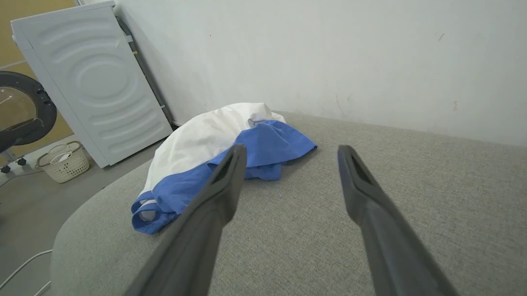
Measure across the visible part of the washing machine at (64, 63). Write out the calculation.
Real span: about 66.1 cm
Edge pixels: (53, 11), (81, 142)
Apparent span = sqrt((81 - 53)^2 + (142 - 11)^2) = 134 px
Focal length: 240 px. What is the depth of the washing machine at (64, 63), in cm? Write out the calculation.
Distance = focal length * real span / apparent span = 240 * 66.1 / 134 = 118.4 cm
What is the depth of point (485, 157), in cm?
29.0
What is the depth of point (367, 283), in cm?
18.4
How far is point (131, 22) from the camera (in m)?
1.402
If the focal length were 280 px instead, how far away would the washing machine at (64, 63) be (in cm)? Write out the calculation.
Distance = focal length * real span / apparent span = 280 * 66.1 / 134 = 138.1 cm
